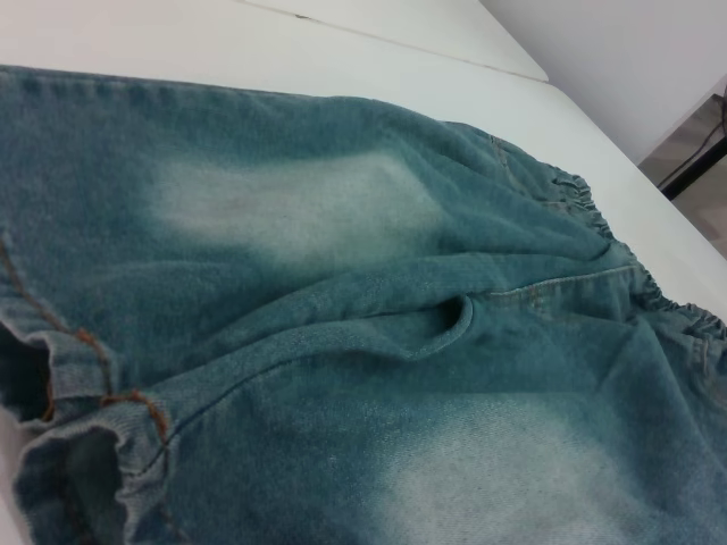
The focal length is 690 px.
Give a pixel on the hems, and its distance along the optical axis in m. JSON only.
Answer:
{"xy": [81, 374], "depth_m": 0.195}

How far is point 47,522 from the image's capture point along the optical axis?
0.624 feet

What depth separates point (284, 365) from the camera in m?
0.25

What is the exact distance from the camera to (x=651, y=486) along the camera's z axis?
1.171ft

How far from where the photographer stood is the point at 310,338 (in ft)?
0.84

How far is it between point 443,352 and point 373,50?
1.163 feet

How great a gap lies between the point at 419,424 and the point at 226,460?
0.10 metres

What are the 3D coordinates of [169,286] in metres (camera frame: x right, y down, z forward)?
(-0.067, 0.004, 0.250)

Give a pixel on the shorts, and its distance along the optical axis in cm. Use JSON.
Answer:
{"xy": [341, 285], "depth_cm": 30.0}

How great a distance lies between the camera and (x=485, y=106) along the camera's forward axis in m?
0.68

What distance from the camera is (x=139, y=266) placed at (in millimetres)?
253

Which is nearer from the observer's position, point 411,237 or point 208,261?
point 208,261

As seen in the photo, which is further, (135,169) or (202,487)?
(135,169)

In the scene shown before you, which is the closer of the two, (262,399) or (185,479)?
(185,479)

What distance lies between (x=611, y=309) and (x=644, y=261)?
0.662ft

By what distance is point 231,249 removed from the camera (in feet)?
0.94

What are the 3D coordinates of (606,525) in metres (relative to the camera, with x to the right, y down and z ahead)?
(0.116, 0.115, 0.324)

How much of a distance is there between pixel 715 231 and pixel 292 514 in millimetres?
4214

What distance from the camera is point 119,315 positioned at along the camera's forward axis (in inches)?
8.80
